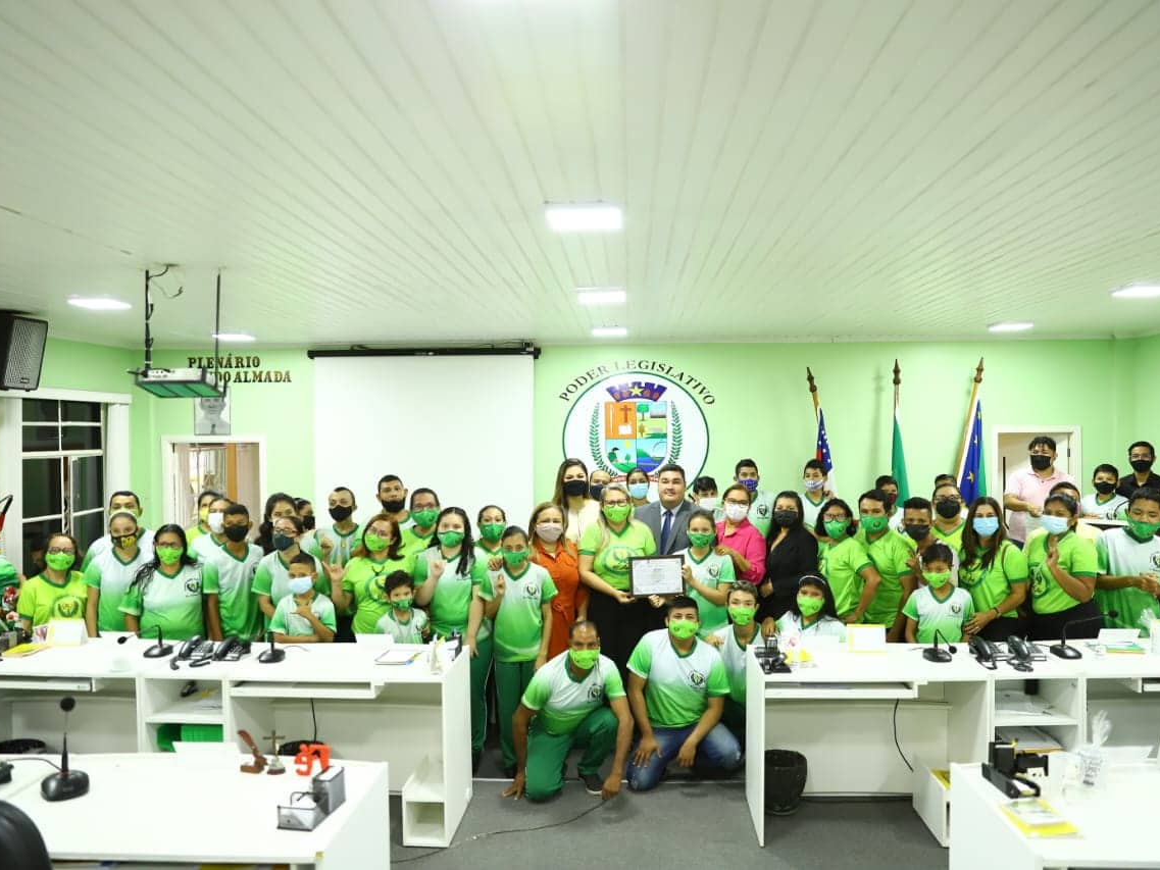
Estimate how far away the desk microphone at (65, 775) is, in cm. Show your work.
Edge pixels: (65, 696), (65, 801)
Actual size parallel to the image plane ≈ 38.0 cm
Size in pixels = 801 - 696 = 105 px
Focal length ≈ 750 px
Depth = focal length · actual size / size in pixels = 750 · 38.0 / 105 = 271.4 cm
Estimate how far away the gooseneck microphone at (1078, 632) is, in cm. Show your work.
Edge pixels: (1051, 652), (1101, 615)
Actual size parallel to the image plane ≈ 32.9 cm
Size in pixels = √((1101 - 1051)² + (652 - 615)²) = 62 px
Depth = focal length · actual size / size in pixels = 750 · 32.9 / 62 = 398.0 cm
